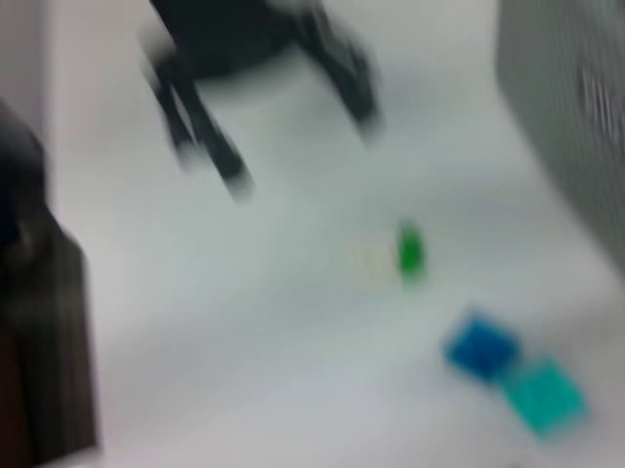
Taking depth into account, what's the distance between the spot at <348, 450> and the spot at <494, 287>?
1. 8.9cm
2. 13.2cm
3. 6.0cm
2.
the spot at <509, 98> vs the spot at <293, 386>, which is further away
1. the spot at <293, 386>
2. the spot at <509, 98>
2.
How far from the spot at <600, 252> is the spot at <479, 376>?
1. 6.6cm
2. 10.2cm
2.
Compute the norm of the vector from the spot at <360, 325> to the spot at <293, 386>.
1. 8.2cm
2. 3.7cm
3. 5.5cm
3.
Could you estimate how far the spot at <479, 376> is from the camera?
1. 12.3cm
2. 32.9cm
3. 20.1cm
2.
